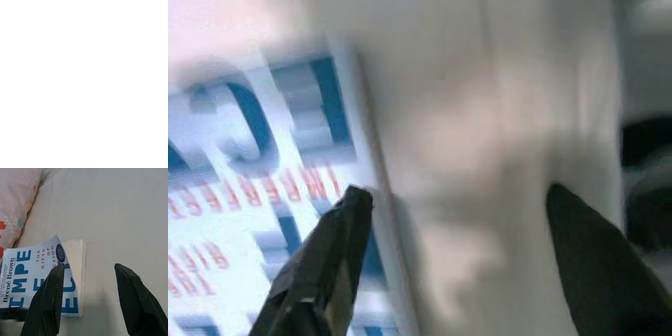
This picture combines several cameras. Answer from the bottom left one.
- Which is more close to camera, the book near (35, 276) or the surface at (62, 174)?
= book near (35, 276)
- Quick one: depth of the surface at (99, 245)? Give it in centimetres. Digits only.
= 27.0
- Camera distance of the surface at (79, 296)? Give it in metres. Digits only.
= 0.227
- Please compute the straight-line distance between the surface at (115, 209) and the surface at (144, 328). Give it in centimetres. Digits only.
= 26.8
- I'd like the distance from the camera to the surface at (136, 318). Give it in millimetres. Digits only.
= 75
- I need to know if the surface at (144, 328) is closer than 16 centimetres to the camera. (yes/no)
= yes
